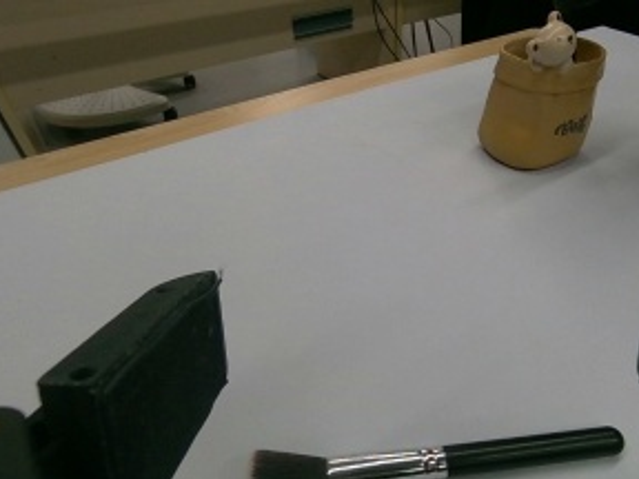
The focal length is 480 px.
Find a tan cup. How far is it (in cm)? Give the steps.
Pixel: (540, 103)
Opposite edges: (491, 88), (590, 114)
Size in pixels = √((590 − 491)² + (114 − 88)²) = 102 px
Real size ≈ 7.4 cm
Distance from the camera = focal length × real size ÷ size in pixels = 480 × 7.4 ÷ 102 = 34.8 cm
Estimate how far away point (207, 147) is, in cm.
40.1
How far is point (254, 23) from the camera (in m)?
1.421
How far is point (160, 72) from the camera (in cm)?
135.0
